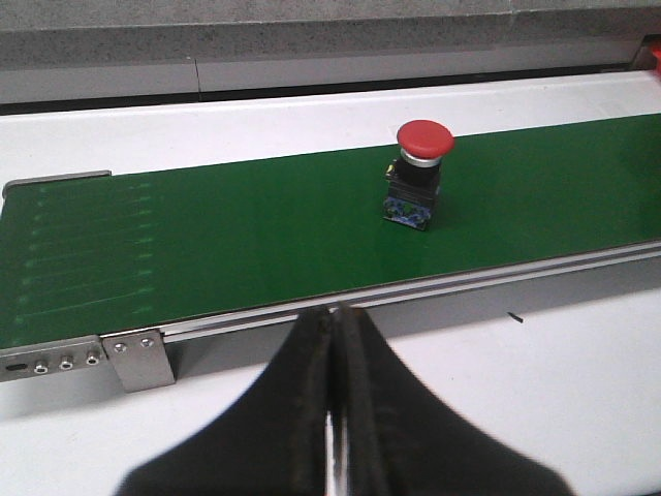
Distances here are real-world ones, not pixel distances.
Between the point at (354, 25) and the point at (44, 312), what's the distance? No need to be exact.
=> 42 centimetres
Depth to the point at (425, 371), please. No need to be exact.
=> 38 centimetres
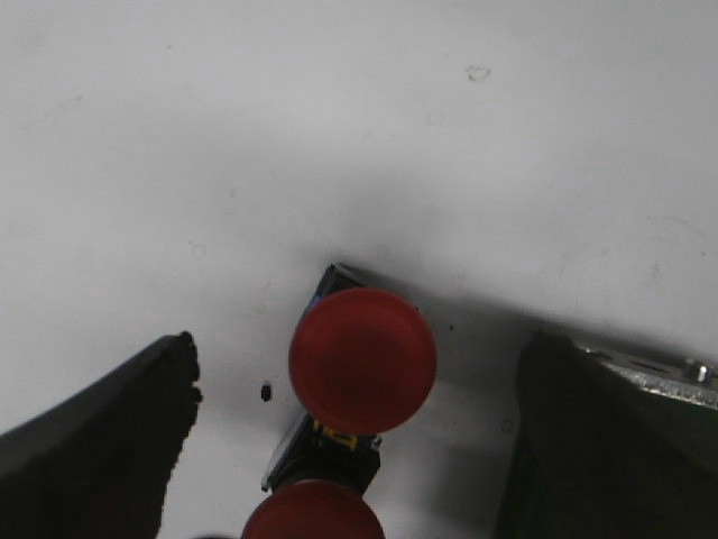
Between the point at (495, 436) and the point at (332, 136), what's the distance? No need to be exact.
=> 13 centimetres
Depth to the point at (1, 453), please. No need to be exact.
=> 7 centimetres
